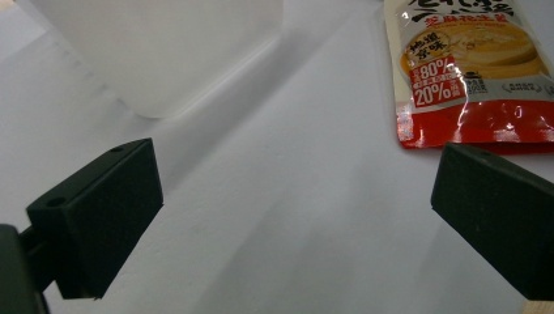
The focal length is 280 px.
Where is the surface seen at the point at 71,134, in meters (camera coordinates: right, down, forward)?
(-0.142, -0.016, 0.194)

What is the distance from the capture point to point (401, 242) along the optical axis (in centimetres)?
12.8

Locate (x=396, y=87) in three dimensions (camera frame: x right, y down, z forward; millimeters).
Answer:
(70, -41, 167)

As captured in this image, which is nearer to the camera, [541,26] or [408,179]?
[408,179]

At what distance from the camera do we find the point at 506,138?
132 mm

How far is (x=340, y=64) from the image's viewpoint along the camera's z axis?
0.638 feet

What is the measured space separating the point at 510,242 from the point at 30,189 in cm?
23.3

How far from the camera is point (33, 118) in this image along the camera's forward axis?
20.9cm

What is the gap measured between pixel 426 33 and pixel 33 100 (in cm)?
28.8

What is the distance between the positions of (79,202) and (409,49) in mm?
185

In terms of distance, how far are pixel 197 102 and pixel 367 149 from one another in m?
0.115

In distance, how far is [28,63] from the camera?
9.81 inches

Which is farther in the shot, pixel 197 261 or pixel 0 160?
pixel 0 160

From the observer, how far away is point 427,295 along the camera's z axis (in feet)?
0.380

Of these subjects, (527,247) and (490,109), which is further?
(490,109)

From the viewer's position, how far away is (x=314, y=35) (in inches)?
8.45

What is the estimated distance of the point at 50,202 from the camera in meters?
0.059

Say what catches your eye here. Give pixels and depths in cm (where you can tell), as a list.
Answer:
- pouch [468,72]: 14.7 cm
- clear tray [162,52]
